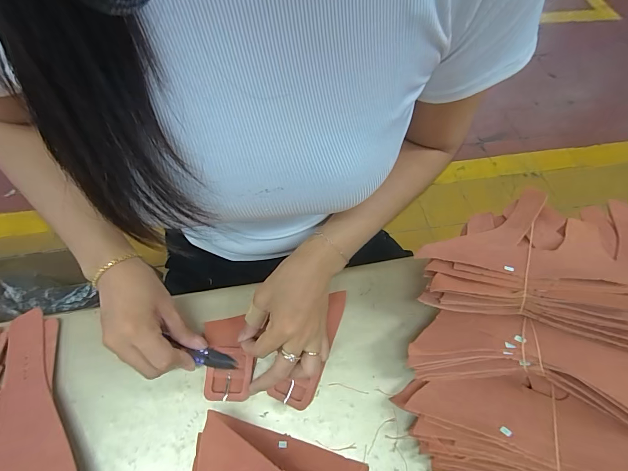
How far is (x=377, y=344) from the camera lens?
368 millimetres

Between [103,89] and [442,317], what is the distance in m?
0.335

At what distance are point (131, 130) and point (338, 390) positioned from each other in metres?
0.303

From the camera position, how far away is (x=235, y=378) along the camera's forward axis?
0.340 meters

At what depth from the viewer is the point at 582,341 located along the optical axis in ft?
0.892

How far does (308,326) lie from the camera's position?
31.3 cm

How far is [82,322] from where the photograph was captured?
363 millimetres

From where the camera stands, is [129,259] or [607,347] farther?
[129,259]

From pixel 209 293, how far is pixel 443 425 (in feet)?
0.909

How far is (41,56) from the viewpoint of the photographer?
0.508 ft

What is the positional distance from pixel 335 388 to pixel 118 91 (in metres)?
0.320

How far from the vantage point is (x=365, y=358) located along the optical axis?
1.181 feet

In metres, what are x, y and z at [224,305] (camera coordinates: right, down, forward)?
(-0.106, 0.082, 0.383)

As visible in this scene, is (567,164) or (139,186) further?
(567,164)

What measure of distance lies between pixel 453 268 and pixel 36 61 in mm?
334

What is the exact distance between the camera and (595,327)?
0.861 feet

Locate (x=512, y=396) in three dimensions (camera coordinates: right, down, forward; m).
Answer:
(0.175, 0.142, 0.287)

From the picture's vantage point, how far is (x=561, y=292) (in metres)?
0.271

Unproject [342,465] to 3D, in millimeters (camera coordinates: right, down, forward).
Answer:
(28, 220, 311)

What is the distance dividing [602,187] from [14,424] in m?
1.973

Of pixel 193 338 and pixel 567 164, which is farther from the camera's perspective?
pixel 567 164

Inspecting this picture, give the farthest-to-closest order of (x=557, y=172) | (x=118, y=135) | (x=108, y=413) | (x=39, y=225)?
1. (x=557, y=172)
2. (x=39, y=225)
3. (x=108, y=413)
4. (x=118, y=135)

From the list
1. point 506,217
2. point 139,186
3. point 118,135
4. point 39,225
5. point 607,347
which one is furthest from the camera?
point 39,225
